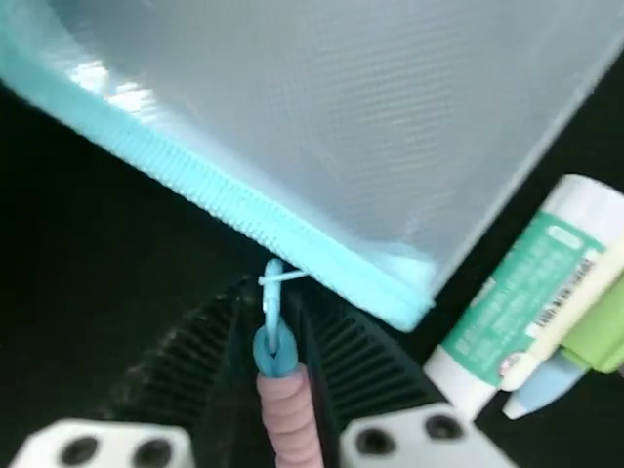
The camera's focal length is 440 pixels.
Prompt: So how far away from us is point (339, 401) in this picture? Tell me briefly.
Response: From where the picture was taken, point (339, 401) is about 3.2 inches away.

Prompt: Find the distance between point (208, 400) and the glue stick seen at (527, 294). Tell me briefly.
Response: A string stretched from point (208, 400) to the glue stick seen at (527, 294) would measure 3.4 inches.

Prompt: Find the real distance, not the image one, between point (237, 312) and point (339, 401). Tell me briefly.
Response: The estimated distance from point (339, 401) to point (237, 312) is 1.4 inches.

